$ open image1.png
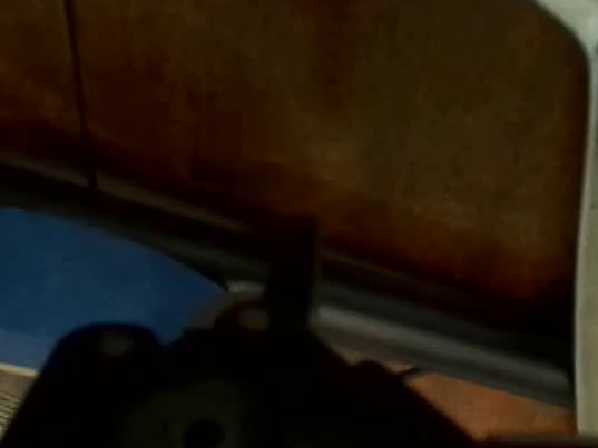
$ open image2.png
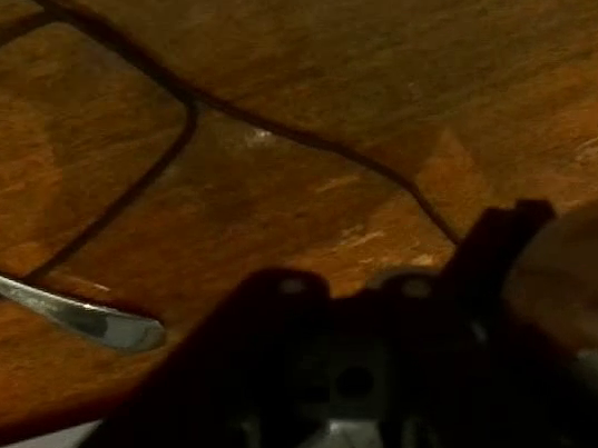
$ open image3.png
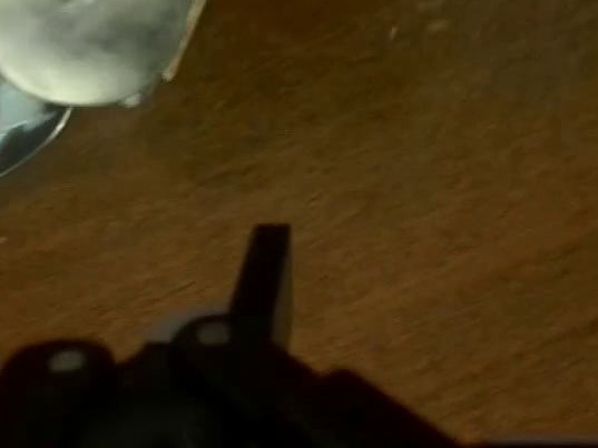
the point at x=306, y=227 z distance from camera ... 30.6 centimeters
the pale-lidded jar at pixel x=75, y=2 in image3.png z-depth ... 17.3 centimeters
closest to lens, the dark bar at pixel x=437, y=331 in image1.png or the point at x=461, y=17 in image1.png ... The point at x=461, y=17 in image1.png
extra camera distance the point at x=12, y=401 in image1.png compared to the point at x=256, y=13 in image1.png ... 7.7 centimeters
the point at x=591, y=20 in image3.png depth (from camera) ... 29.4 centimeters
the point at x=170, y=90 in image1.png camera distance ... 17.3 centimeters
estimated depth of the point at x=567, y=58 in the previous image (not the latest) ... 35.4 centimeters
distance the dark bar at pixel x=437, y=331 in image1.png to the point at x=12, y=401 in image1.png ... 11.9 centimeters
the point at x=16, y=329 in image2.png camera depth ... 39.6 centimeters
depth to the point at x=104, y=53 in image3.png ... 17.7 centimeters
